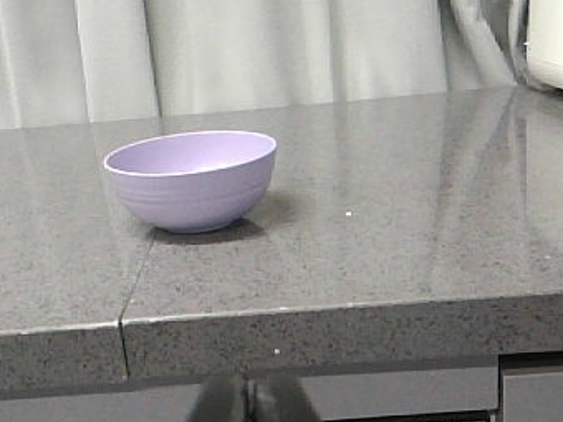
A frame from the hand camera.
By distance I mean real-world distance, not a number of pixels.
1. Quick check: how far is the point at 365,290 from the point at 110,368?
6.3 in.
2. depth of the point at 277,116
40.6 in.
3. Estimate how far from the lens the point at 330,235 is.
23.4 in.
